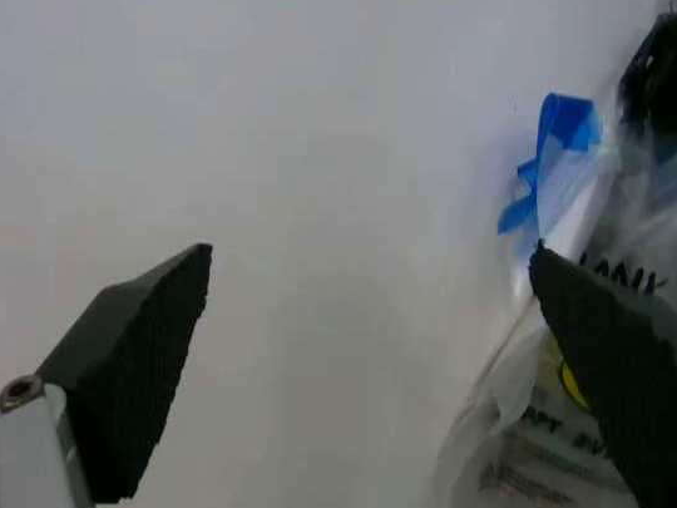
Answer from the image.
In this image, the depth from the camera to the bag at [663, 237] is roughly 0.393 metres.
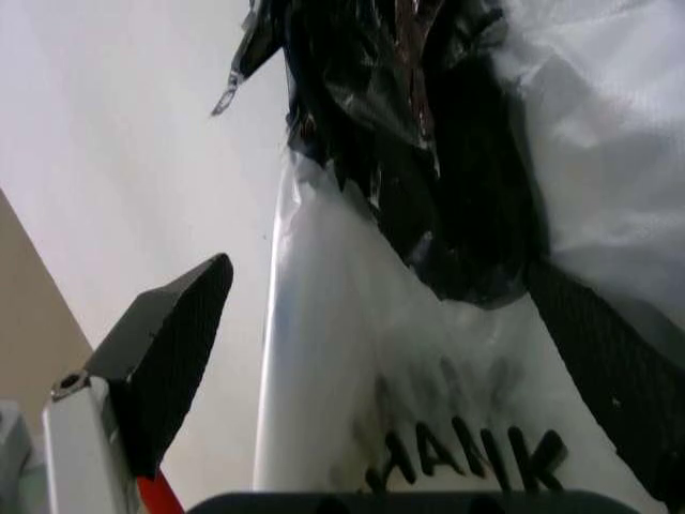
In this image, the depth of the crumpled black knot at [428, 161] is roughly 0.108 metres.
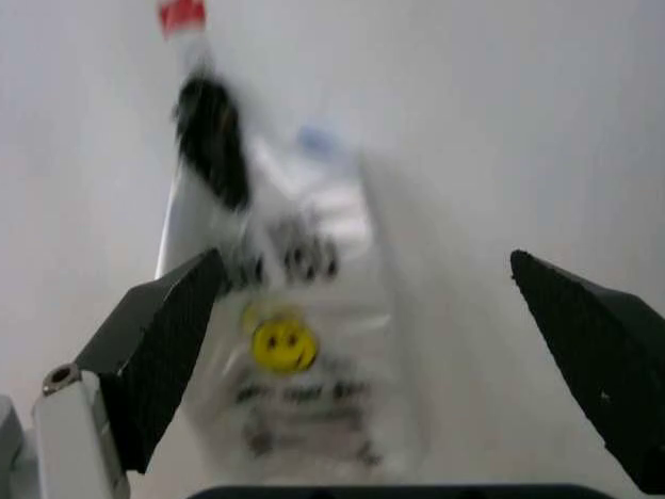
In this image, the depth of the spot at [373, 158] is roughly 0.406 metres.
